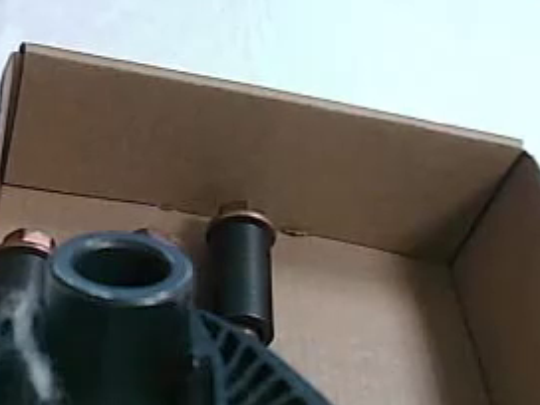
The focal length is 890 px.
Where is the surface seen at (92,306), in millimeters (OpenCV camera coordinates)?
(-24, 14, 120)

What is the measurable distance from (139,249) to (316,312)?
15.0 centimetres

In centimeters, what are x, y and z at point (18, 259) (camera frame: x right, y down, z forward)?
(-6.5, 1.5, 22.5)

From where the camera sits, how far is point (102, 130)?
262 mm

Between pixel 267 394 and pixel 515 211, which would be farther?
pixel 515 211

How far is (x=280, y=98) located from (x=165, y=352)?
0.148m

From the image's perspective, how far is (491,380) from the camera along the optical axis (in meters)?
0.280

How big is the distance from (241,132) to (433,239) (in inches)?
3.17

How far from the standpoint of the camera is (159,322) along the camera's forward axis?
124 mm

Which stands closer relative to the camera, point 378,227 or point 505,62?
point 378,227

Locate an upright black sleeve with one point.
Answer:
(120, 282)

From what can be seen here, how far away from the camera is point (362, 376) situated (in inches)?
10.56

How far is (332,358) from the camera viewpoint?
26.9 centimetres

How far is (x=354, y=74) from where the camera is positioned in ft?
1.268

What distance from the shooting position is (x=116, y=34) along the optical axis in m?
0.354

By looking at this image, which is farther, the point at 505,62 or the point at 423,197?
the point at 505,62

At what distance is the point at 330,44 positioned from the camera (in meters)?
0.399

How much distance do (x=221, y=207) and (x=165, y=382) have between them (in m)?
0.157

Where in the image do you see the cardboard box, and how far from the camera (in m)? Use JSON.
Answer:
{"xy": [288, 132], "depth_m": 0.272}
